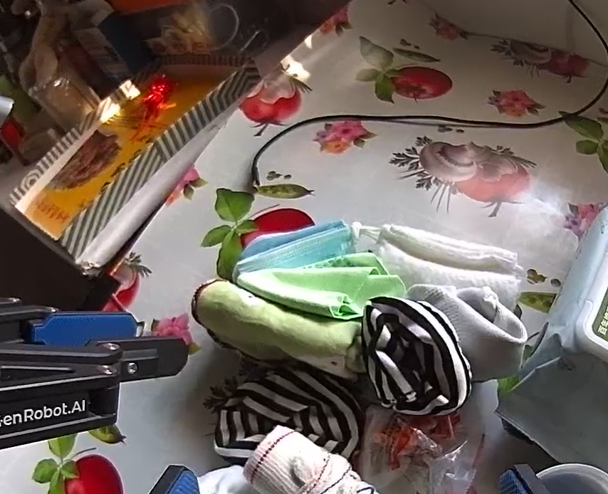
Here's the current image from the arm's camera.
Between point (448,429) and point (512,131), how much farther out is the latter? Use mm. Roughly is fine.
168 mm
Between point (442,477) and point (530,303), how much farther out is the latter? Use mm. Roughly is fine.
66 mm
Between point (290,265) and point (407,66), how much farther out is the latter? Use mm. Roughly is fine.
169 mm
